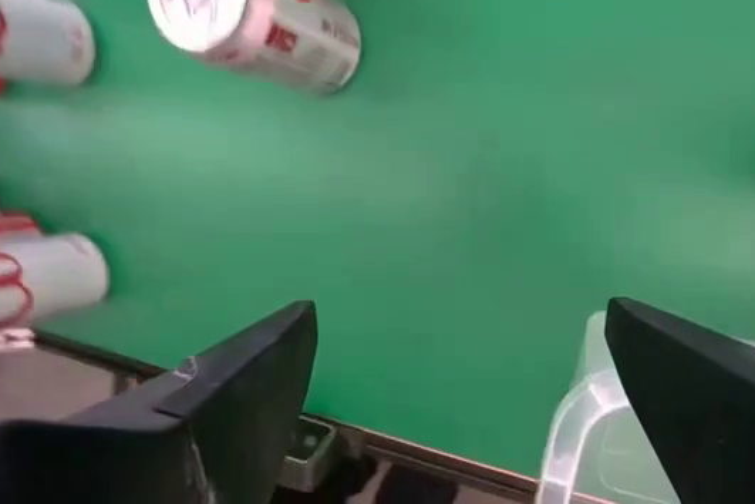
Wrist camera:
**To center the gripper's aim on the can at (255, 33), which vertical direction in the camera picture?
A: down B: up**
B

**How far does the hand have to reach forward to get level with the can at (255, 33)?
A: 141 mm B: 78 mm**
A

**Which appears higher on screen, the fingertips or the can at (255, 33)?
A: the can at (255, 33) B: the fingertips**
A

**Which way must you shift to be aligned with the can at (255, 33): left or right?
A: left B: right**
A

